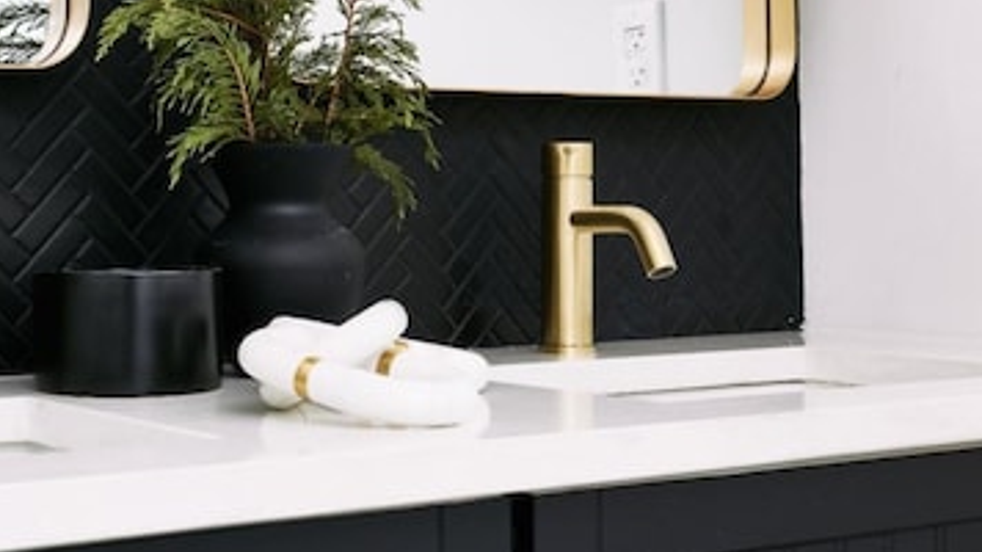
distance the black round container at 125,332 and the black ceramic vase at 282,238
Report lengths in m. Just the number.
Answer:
0.16
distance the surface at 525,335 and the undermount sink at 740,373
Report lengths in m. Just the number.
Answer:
0.17
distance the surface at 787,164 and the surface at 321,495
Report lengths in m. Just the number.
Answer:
0.96
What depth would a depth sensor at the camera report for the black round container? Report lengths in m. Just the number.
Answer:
1.55
